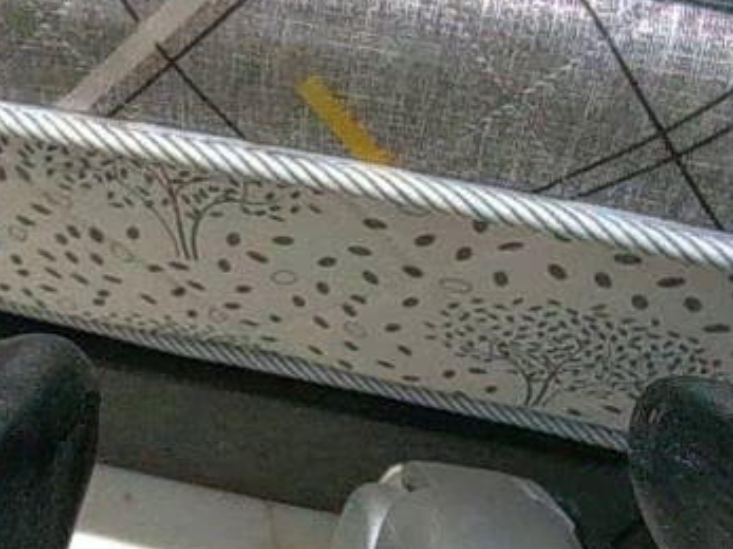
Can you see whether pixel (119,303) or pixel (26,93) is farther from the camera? Pixel (119,303), I'd say.
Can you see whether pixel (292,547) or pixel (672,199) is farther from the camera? Pixel (292,547), I'd say.
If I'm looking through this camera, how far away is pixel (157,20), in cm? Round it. Estimated at 24 cm.
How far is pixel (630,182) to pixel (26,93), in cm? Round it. About 18 cm apart.
